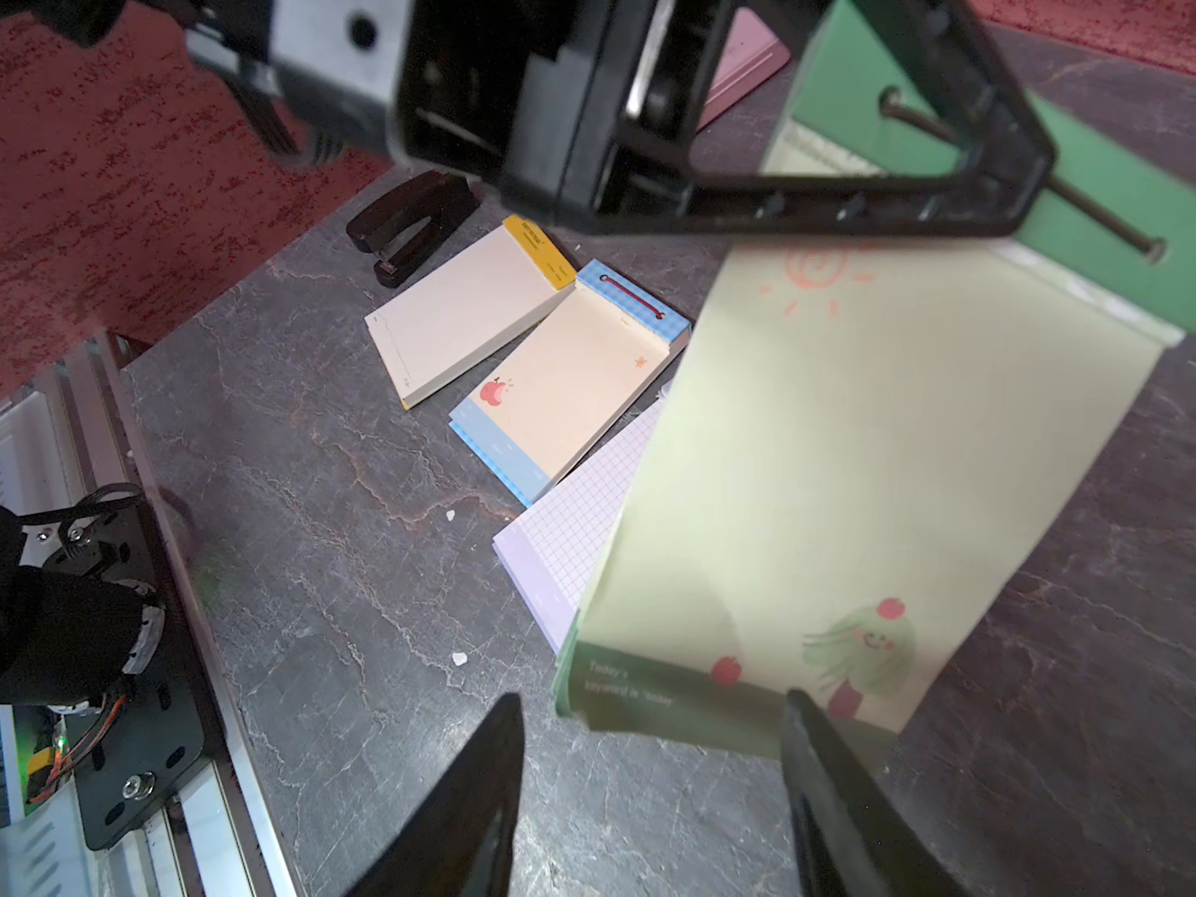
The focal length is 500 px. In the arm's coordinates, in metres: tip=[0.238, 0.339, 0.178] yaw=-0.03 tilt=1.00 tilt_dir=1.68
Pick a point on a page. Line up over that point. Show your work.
Page: at (867, 465)
Spot straight below the gripper: (675, 731)
Error right in the image ≈ 0.049 m
Error up in the image ≈ 0.046 m
Image right, in the arm's axes = (cos(yaw), sin(yaw)) = (cos(-0.03), sin(-0.03)) = (1.000, -0.030)
Image up, in the arm's axes = (-sin(yaw), cos(yaw)) = (0.030, 1.000)
Move = error right × image right + error up × image up = 0.049 × (1.000, -0.030) + 0.046 × (0.030, 1.000) = (0.050, 0.045) m
Target = tip + move = (0.238, 0.339) + (0.050, 0.045) = (0.288, 0.384) m
Distance to move = √(0.050² + 0.045²) = 0.067 m
Already lined up (within 0.02 m)? 0.067 ≥ 0.02, so no
